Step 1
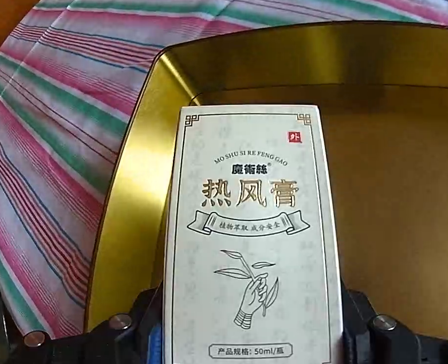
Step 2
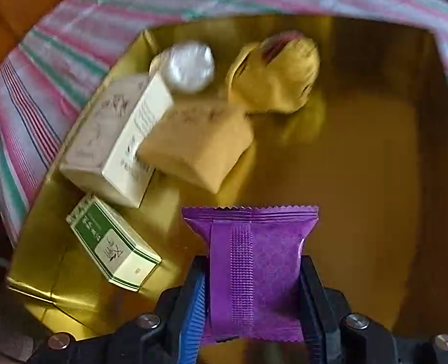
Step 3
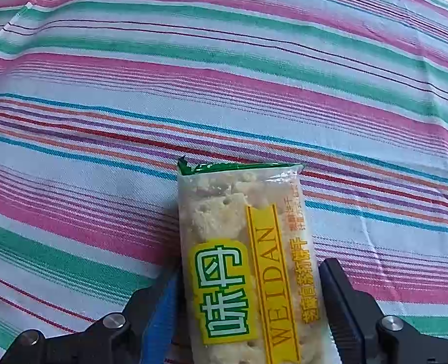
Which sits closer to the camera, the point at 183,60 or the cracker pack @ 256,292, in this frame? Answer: cracker pack @ 256,292
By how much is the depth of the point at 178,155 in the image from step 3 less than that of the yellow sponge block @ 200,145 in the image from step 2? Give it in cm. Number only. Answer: 5.4
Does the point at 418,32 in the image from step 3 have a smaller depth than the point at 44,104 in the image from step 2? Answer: Yes
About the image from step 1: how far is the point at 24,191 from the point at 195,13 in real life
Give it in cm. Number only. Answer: 24.5
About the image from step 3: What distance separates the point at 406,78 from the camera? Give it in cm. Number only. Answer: 17.3
